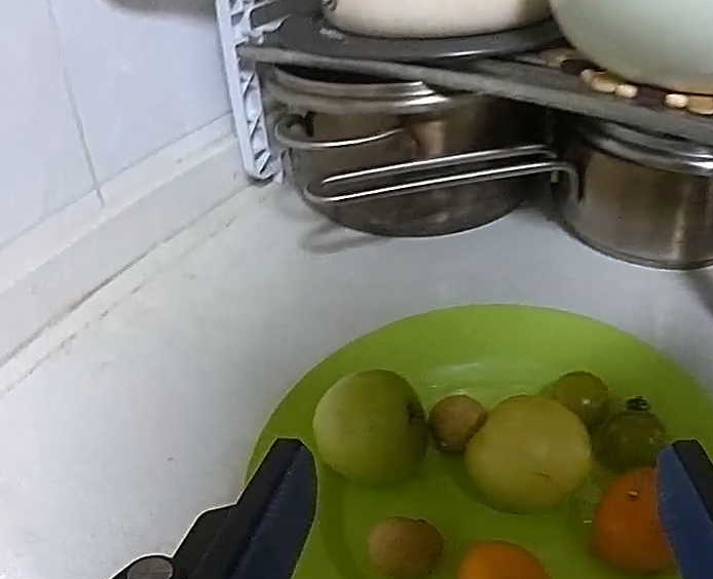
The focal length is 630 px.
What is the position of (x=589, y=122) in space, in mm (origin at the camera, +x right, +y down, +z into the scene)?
(137, -101, 351)

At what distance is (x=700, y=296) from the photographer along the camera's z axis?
346 mm

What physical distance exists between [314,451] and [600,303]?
19.2 centimetres

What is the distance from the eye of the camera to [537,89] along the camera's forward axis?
1.005 ft

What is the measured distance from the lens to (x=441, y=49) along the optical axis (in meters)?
0.345

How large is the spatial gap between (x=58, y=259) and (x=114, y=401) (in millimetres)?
120

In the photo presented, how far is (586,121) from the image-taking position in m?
0.355

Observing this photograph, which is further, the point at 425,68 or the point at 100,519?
the point at 425,68

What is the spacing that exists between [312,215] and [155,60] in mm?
167

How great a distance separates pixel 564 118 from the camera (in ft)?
1.233

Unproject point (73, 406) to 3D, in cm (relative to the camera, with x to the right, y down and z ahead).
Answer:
(-17.0, 6.7, 34.6)

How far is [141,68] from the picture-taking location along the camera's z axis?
418mm

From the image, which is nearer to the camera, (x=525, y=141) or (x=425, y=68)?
(x=425, y=68)

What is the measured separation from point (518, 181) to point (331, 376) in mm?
204

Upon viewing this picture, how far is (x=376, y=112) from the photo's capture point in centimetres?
36.2

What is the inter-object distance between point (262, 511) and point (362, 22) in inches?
13.40

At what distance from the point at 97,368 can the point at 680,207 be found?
1.206ft

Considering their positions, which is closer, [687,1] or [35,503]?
[687,1]

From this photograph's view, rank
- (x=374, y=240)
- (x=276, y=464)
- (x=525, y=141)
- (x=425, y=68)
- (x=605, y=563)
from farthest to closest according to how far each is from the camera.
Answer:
(x=374, y=240)
(x=525, y=141)
(x=425, y=68)
(x=605, y=563)
(x=276, y=464)

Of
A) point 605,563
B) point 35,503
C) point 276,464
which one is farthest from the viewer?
point 35,503

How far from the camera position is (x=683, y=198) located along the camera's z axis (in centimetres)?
33.2

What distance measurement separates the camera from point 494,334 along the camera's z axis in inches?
12.76

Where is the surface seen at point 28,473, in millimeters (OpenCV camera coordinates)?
(-187, 99, 309)
